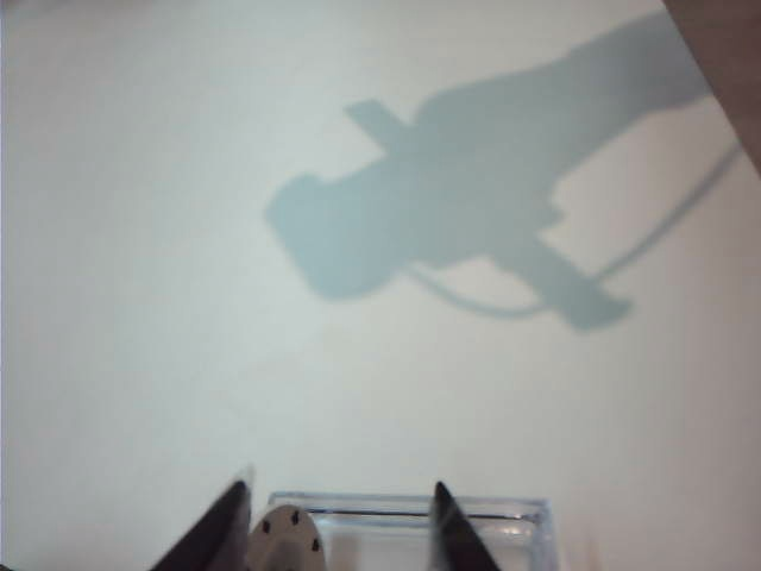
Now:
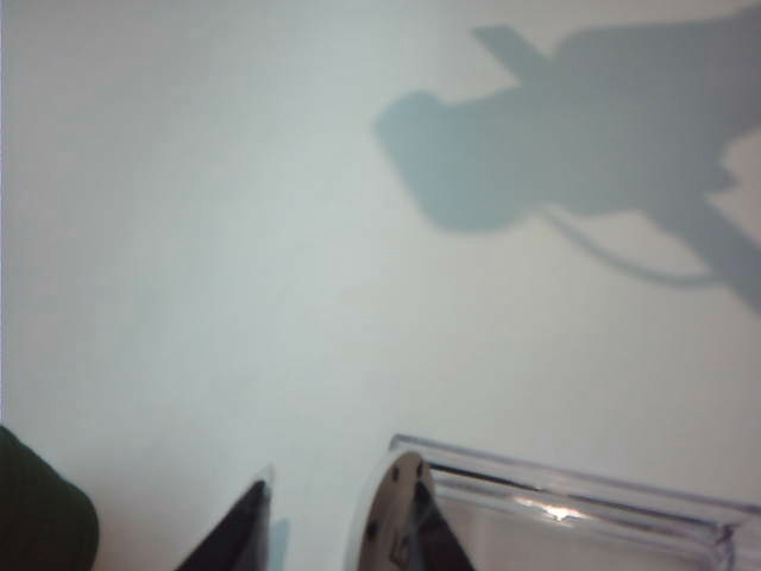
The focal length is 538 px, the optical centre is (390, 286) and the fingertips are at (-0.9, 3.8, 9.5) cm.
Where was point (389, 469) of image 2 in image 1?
[260, 522]
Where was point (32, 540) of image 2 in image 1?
out of view
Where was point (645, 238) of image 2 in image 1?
[491, 280]
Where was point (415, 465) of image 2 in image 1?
[288, 516]
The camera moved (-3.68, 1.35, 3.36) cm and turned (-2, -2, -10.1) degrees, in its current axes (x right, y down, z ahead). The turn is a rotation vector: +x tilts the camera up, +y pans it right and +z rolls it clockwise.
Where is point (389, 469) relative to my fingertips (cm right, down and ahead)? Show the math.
Same point in image 1: (260, 522)
Lens distortion: small
Without the rotation = (260, 522) rotated by (2, 2, 10.1) degrees = (245, 474)
Shift in x = 245 - 389 = -144 px
Pixels from centre = 245 - 390 = -145 px
Depth = (focal length * move right - pixels from centre * move ahead) / shift = (538 * (-3.68) - (-145) * 3.36) / (-144) = (-1979.84 - (-487.2)) / (-144) = -1492.64 / (-144) = 10.4 cm
Right of the camera = (x - centre x) * depth / focal length = (389 - 390) * 10.4 / 538 = 0.0 cm
Down from the camera = (y - centre y) * depth / focal length = (469 - 286) * 10.4 / 538 = 3.5 cm
Offset = (right, down, depth) - fingertips = (0.0, 3.5, 10.4) - (-0.9, 3.8, 9.5) = (0.9, -0.3, 0.9) cm
Between the fingers? maybe
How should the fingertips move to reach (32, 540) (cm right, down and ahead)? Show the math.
Same point in image 1: out of view, so can't triangulate
Depth ≈ 11.0 cm
Right of the camera = (x - centre x) * depth / focal length = (32 - 390) * 11.0 / 538 = -7.3 cm
Down from the camera = (y - centre y) * depth / focal length = (540 - 286) * 11.0 / 538 = 5.2 cm
Offset = (right, down, depth) - fingertips = (-7.3, 5.2, 11.0) - (-0.9, 3.8, 9.5) = (-6.4, 1.4, 1.5) cm
Between the fingers? no
